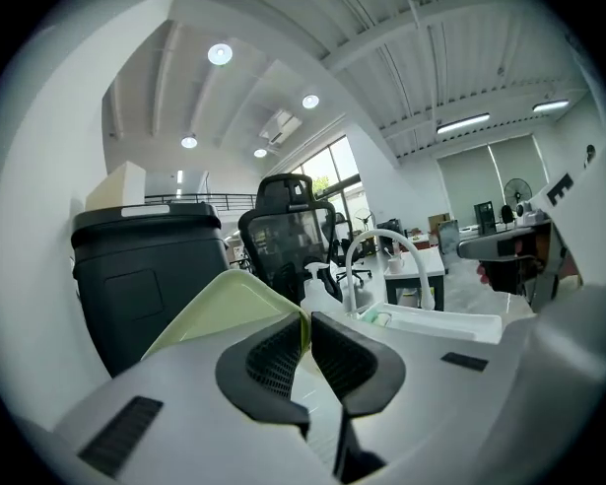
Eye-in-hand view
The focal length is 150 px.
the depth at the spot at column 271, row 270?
70.6 cm.

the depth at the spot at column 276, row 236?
68.0 cm.

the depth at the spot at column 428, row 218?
355.6 cm.

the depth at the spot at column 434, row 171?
322.0 cm.

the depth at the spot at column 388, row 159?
317.6 cm.

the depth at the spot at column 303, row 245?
76.6 cm.

